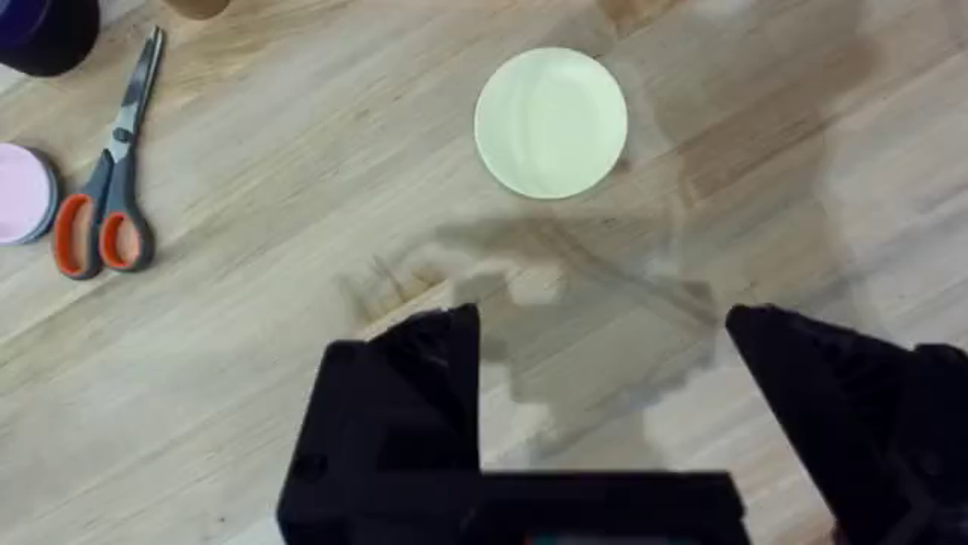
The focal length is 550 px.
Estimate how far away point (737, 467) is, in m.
0.411
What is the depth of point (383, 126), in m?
0.433
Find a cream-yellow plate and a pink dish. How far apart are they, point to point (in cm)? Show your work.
Cream-yellow plate: at (551, 123), depth ≈ 41.9 cm
Pink dish: at (23, 193), depth ≈ 43.9 cm
Difference across the image ≈ 42.1 cm
Depth difference = 43.9 - 41.9 = 2.0 cm
Total distance = √(difference across the image² + depth difference²) = √(42.1² + 2.0²) = 42.1 cm
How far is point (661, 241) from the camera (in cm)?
41.7
